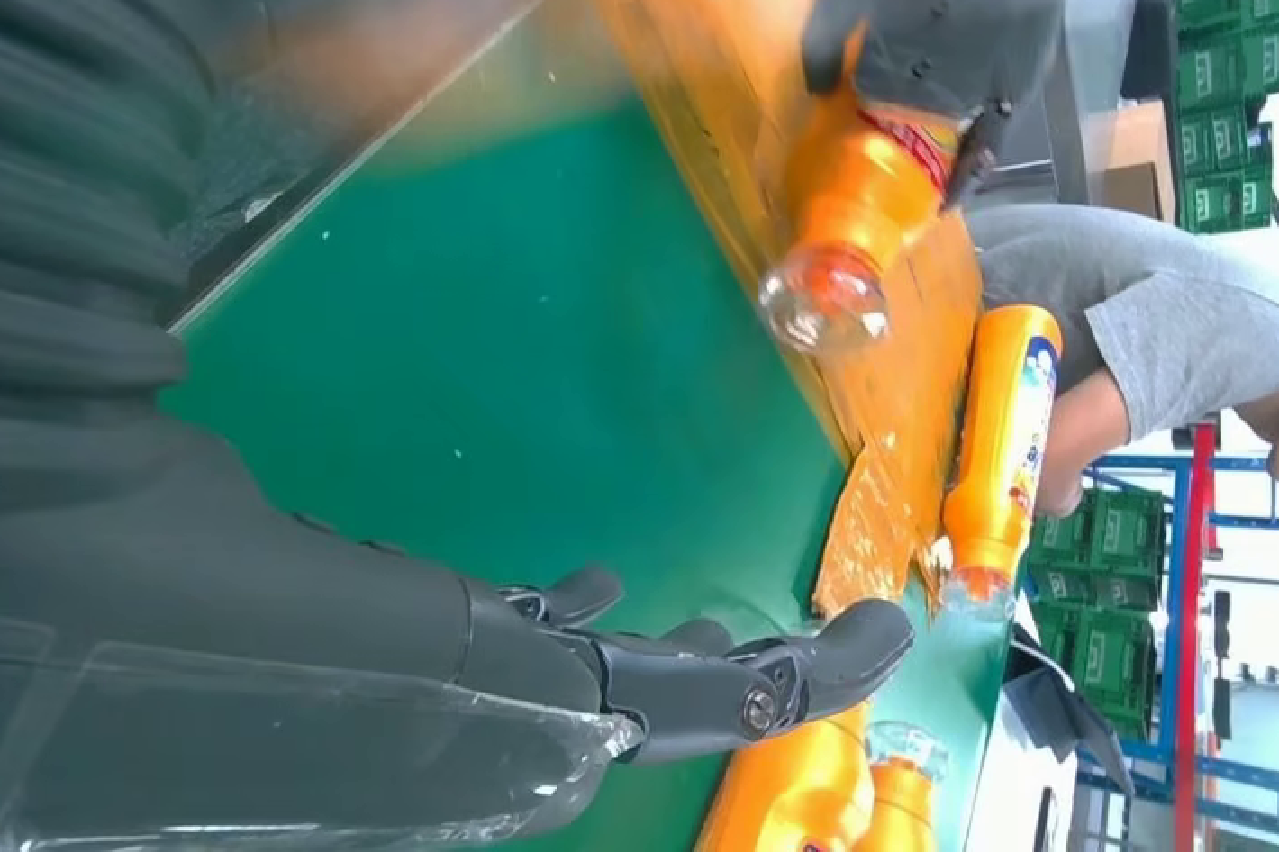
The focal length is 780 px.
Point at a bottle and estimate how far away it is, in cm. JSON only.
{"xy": [791, 806], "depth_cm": 36.7}
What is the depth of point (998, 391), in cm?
67.8
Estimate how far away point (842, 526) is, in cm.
51.2
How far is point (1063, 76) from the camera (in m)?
1.008
